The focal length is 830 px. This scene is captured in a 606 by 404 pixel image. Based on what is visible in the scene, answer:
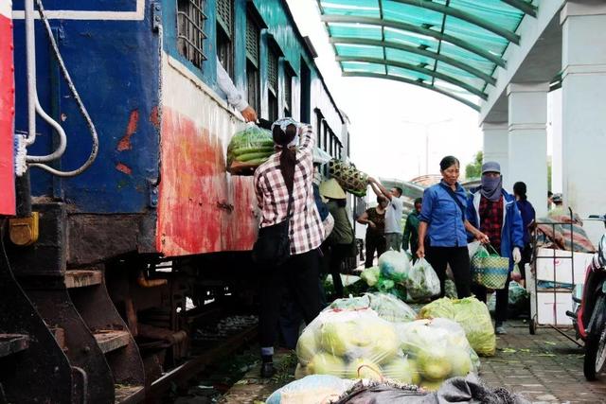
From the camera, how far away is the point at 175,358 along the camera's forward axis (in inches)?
236

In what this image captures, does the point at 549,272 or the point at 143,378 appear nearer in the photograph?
the point at 143,378

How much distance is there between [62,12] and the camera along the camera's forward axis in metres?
4.37

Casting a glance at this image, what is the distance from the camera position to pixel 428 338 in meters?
4.93

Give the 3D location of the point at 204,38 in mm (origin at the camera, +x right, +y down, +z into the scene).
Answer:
(-654, -1082, 5469)

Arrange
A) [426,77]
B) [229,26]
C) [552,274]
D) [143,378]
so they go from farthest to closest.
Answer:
[426,77], [552,274], [229,26], [143,378]

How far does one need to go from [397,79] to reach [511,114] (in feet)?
22.3

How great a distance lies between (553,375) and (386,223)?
27.0 feet

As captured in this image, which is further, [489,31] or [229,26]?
[489,31]

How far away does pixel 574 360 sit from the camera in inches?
269

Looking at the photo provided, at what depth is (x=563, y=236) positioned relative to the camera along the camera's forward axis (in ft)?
31.7

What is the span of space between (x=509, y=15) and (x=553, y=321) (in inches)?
339

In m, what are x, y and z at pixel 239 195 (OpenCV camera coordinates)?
(-0.52, -0.05, 6.80)

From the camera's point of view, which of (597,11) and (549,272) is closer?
(549,272)

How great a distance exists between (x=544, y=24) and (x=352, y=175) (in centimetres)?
477

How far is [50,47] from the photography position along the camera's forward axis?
14.4 feet

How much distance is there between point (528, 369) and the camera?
6.34 meters

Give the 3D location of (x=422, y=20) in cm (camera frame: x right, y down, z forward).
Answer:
(249, -378, 1720)

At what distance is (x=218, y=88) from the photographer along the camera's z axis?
598cm

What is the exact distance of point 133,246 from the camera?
4.23 m

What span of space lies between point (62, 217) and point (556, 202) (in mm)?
11337

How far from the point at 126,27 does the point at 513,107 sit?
14.5m

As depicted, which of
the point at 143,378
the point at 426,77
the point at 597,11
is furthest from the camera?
the point at 426,77
